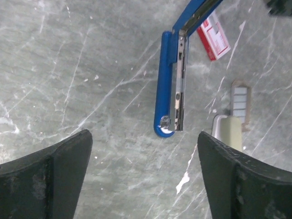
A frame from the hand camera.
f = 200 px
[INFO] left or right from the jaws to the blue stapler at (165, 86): right
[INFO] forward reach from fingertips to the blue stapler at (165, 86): 0.120 m
